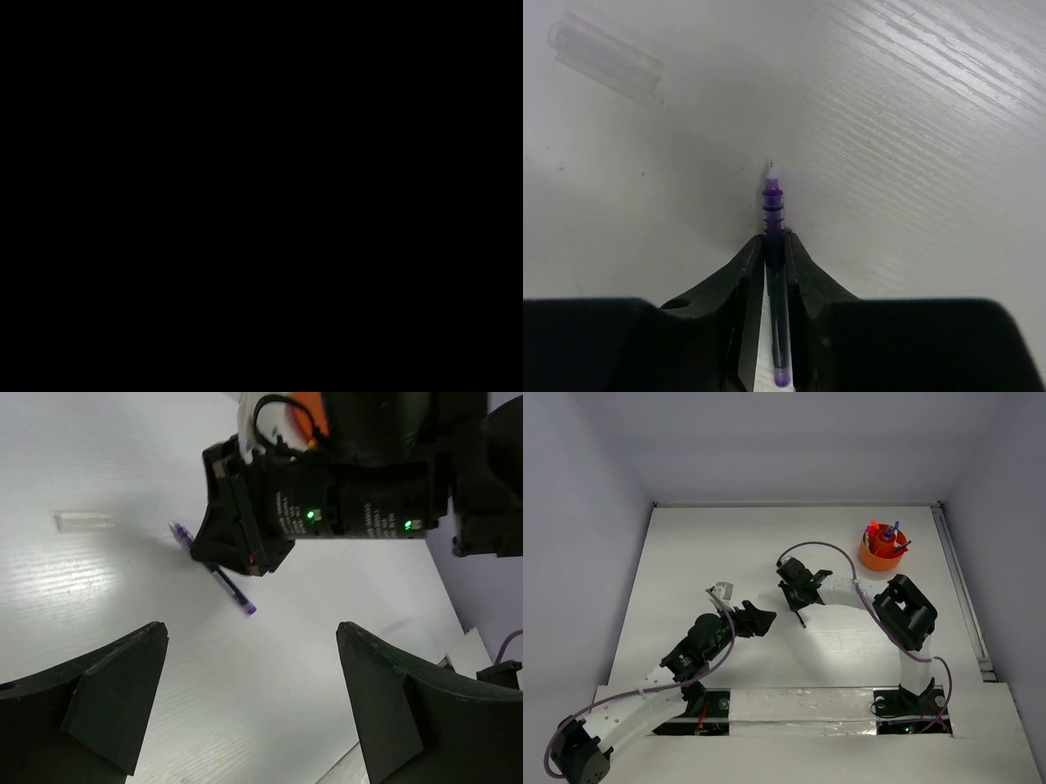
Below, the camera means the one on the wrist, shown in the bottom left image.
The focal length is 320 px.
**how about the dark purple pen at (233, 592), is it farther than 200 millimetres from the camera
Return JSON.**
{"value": true}

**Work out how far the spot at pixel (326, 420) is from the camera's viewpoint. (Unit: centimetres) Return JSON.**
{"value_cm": 15.6}

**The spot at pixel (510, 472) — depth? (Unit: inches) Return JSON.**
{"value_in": 5.8}

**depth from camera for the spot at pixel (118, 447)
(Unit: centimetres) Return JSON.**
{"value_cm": 29.3}

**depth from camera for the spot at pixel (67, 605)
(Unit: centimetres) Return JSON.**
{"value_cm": 22.9}

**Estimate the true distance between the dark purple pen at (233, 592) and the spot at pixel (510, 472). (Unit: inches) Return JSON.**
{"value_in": 9.1}

